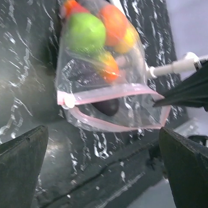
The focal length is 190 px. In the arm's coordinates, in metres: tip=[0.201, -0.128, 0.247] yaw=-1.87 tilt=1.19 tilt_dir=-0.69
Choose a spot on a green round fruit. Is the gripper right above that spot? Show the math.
Green round fruit: at (86, 31)
Where the gripper would land: (6, 131)
Error right in the image: about 0.083 m
Error up in the image: about 0.172 m
Image right, in the arm's axes = (cos(yaw), sin(yaw)) = (cos(-1.87), sin(-1.87)) = (-0.295, -0.956)
Image up, in the arm's axes = (-sin(yaw), cos(yaw)) = (0.956, -0.295)
Move = error right * image right + error up * image up = 0.083 * (-0.295, -0.956) + 0.172 * (0.956, -0.295) = (0.140, -0.130) m
New position = tip + move = (0.201, -0.128) + (0.140, -0.130) = (0.341, -0.258) m
Length of the move = sqrt(0.140^2 + (-0.130)^2) = 0.191 m
Lined up (within 0.02 m)? 0.191 >= 0.02, so no
